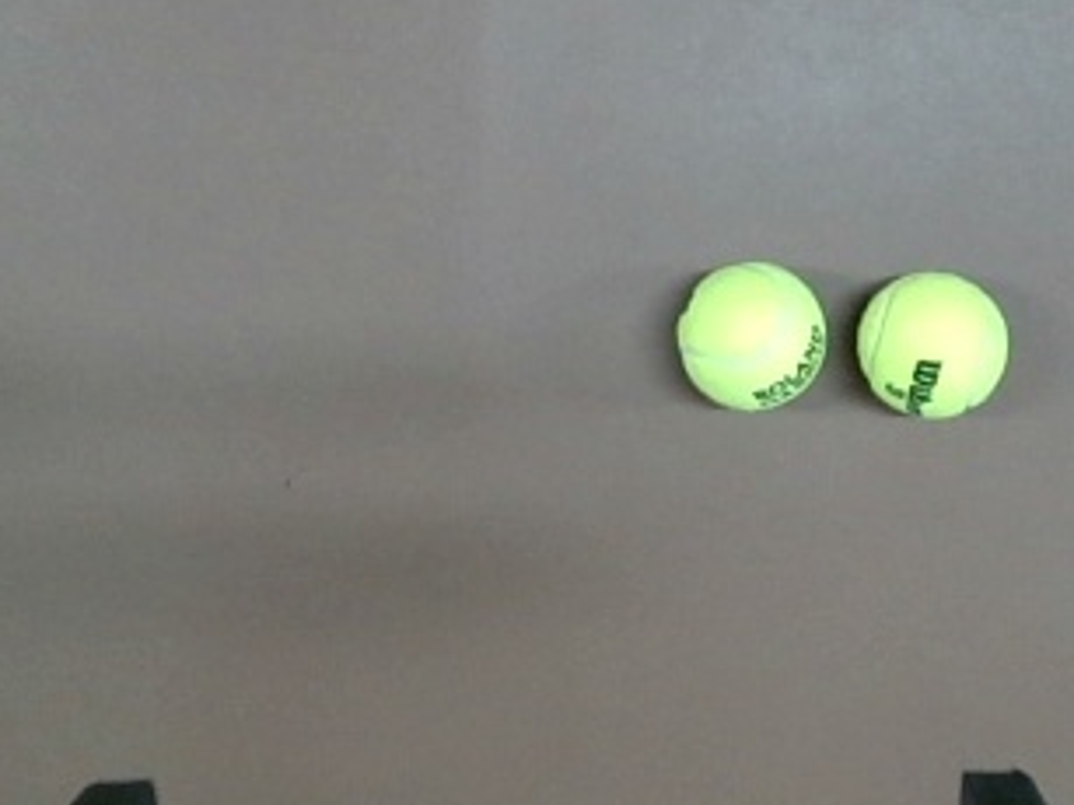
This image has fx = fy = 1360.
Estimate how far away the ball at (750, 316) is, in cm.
60.9
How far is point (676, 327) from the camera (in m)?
0.653
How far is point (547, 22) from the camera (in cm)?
63.6
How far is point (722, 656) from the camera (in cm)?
67.1
